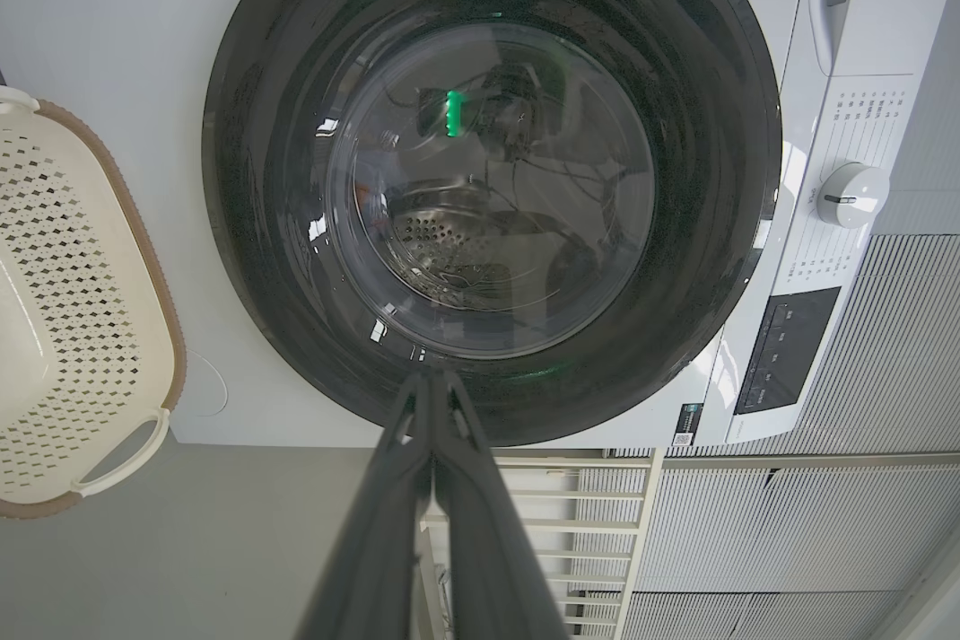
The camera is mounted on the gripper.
A grasp on the dial at (853, 194) requires a jaw opening of about 4.8 cm.
The scene depth at the washing machine at (502, 189) is 40.3 cm.
